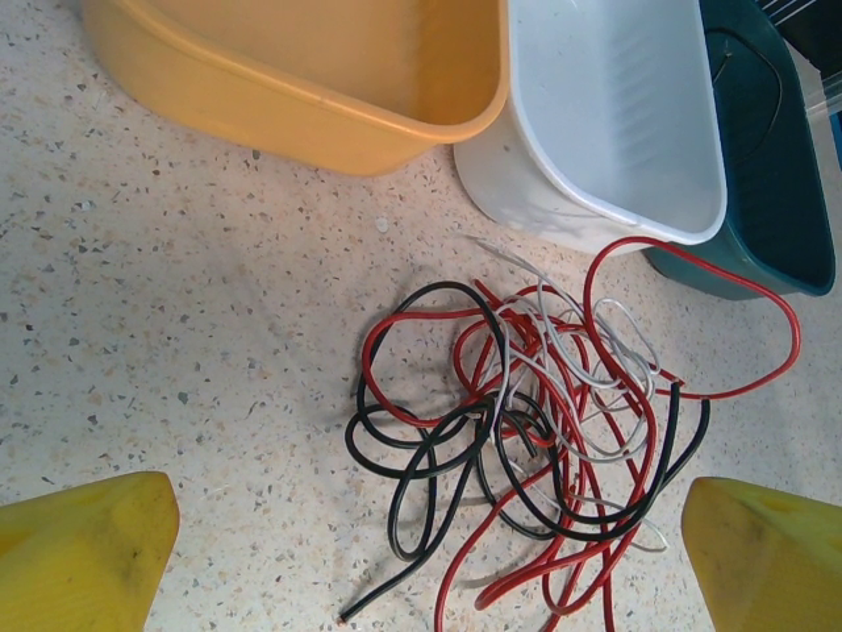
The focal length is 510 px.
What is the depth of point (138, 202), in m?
0.19
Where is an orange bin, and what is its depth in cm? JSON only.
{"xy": [250, 62], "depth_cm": 15.2}
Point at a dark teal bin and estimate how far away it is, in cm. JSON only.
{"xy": [772, 242], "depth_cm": 40.8}
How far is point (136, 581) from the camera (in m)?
0.08
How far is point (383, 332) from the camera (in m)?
0.23
